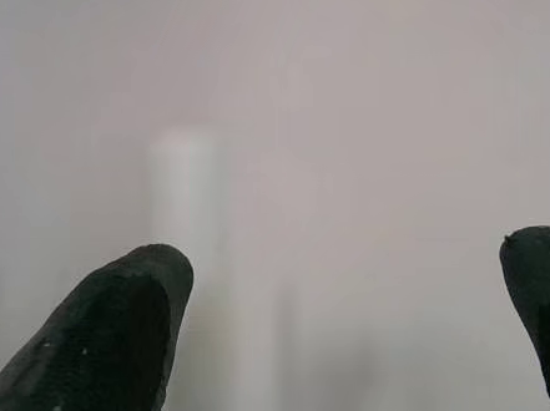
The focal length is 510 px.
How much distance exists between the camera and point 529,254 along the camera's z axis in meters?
0.08

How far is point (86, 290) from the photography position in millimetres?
76

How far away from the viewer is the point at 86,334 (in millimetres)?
67

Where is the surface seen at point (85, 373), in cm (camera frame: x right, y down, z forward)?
(-2.3, 2.1, 6.4)

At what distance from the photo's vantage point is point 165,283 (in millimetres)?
83

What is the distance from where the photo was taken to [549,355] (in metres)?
0.07

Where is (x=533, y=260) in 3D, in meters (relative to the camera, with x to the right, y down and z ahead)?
(0.043, 0.009, 0.082)

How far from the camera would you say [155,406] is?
79mm

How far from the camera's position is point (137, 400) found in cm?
7.1

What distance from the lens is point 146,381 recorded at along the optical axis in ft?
0.25

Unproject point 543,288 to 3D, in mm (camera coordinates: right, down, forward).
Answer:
(43, 13, 78)

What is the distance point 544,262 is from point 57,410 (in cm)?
7.3

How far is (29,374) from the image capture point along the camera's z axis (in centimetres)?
6.2
